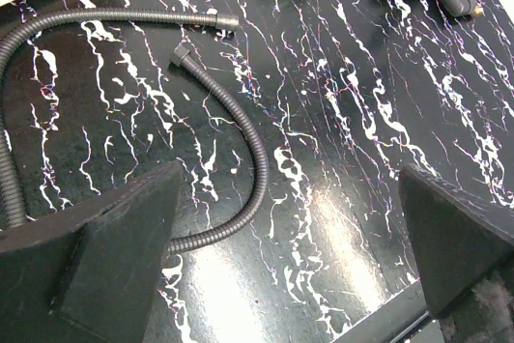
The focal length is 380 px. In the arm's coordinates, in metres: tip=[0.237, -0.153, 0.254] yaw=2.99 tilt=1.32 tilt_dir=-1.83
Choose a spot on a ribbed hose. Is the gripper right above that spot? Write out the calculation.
Ribbed hose: at (4, 164)
Spot straight below the gripper: (193, 242)
Offset right in the picture ≈ -0.164 m
Offset up in the picture ≈ 0.054 m
Picture right, in the arm's axes = (cos(yaw), sin(yaw)) = (cos(2.99), sin(2.99)) = (-0.989, 0.151)
Picture up, in the arm's axes = (-sin(yaw), cos(yaw)) = (-0.151, -0.989)
Move = offset right × picture right + offset up × picture up = -0.164 × (-0.989, 0.151) + 0.054 × (-0.151, -0.989) = (0.154, -0.078) m
New position = tip + move = (0.237, -0.153) + (0.154, -0.078) = (0.391, -0.231) m
Length of the move = √(0.154² + (-0.078)²) = 0.173 m
Lined up (within 0.02 m)? 0.173 ≥ 0.02, so no
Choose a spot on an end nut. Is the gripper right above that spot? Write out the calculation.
End nut: at (182, 51)
Spot straight below the gripper: (193, 242)
Offset right in the picture ≈ -0.037 m
Offset up in the picture ≈ 0.193 m
Picture right, in the arm's axes = (cos(yaw), sin(yaw)) = (cos(2.99), sin(2.99)) = (-0.989, 0.151)
Picture up, in the arm's axes = (-sin(yaw), cos(yaw)) = (-0.151, -0.989)
Move = offset right × picture right + offset up × picture up = -0.037 × (-0.989, 0.151) + 0.193 × (-0.151, -0.989) = (0.007, -0.196) m
New position = tip + move = (0.237, -0.153) + (0.007, -0.196) = (0.244, -0.349) m
Length of the move = √(0.007² + (-0.196)²) = 0.196 m
Lined up (within 0.02 m)? 0.196 ≥ 0.02, so no
